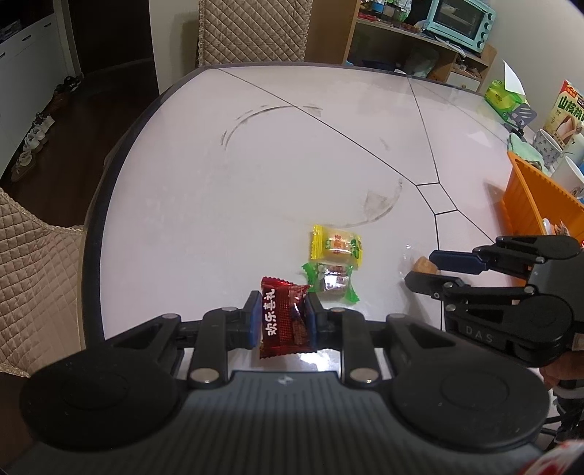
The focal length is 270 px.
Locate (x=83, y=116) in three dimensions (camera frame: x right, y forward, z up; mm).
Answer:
(-1500, 1474, 852)

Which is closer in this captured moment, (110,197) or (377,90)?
(110,197)

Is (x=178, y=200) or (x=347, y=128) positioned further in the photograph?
(x=347, y=128)

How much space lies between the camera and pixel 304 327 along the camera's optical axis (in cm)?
14.0

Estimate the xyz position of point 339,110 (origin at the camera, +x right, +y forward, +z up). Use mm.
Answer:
(80, 368, 178)

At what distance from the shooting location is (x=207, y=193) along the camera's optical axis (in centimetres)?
25.1

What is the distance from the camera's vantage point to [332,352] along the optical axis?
0.182 m

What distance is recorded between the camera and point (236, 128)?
31.4 centimetres

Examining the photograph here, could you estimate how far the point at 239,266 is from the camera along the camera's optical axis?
0.213 m

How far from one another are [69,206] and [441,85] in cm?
161.3

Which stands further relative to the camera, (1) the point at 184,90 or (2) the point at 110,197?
(1) the point at 184,90

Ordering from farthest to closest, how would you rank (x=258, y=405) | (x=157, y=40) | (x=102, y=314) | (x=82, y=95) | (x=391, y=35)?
1. (x=82, y=95)
2. (x=391, y=35)
3. (x=157, y=40)
4. (x=102, y=314)
5. (x=258, y=405)

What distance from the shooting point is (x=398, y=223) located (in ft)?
0.845

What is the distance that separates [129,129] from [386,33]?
1.415 metres

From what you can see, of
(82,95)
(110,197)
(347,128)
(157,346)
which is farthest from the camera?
(82,95)

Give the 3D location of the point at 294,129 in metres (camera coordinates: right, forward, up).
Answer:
(0.011, 0.323, 0.126)

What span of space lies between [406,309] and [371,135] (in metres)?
0.238

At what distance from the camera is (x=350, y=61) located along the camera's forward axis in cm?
113.3

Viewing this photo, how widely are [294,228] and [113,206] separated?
18.0 cm

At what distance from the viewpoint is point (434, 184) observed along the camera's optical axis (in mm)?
302

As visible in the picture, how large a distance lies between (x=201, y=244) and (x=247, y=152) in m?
0.124

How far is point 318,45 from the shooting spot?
3.313 ft

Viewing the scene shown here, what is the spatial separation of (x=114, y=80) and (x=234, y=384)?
2648mm
